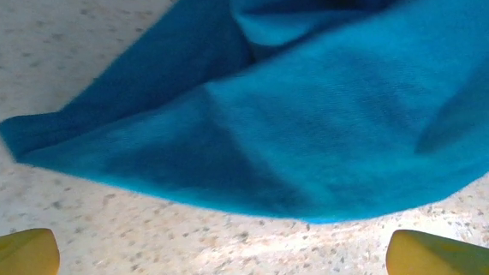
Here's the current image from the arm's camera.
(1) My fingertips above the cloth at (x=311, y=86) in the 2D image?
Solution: no
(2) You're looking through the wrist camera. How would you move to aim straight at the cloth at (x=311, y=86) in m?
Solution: 0.027 m right and 0.038 m up
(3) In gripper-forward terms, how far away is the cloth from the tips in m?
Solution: roughly 0.026 m
